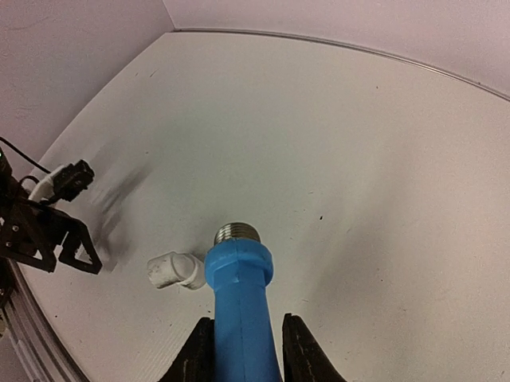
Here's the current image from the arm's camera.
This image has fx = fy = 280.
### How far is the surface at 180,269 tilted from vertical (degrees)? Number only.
25

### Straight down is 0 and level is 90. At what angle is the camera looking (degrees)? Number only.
33

